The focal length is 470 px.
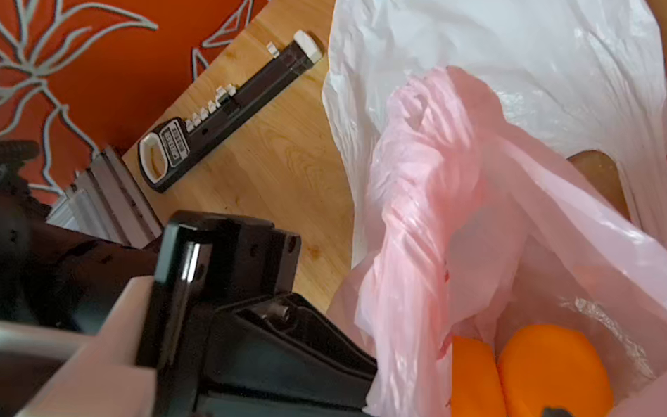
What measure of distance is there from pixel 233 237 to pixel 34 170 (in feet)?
2.029

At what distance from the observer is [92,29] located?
63.3 centimetres

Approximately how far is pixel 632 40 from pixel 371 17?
30.2cm

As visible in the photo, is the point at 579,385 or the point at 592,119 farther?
the point at 592,119

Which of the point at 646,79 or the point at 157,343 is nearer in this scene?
the point at 157,343

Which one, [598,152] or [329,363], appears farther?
[598,152]

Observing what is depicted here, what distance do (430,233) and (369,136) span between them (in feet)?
1.100

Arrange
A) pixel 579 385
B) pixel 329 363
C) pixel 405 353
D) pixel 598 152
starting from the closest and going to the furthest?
pixel 405 353 < pixel 329 363 < pixel 579 385 < pixel 598 152

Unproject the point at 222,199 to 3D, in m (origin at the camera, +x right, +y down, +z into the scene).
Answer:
(-0.129, -0.013, 0.583)

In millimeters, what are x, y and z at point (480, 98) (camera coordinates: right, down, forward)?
(60, -41, 182)

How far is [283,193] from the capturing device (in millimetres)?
545

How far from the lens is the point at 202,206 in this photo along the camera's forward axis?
23.40 inches

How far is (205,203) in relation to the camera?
594mm

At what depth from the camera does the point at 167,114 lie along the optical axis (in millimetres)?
698

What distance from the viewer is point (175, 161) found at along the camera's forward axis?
63.0cm

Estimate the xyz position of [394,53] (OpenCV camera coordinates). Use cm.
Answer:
(7.2, -16.9, 53.3)

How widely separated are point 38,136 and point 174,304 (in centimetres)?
60.7

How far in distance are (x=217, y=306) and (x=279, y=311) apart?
0.027 meters

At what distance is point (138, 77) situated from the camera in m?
0.701

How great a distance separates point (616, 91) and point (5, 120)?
2.310 feet

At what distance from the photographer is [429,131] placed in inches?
7.02

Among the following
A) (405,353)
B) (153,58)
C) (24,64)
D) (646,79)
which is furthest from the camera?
(153,58)

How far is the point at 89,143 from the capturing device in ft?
2.343
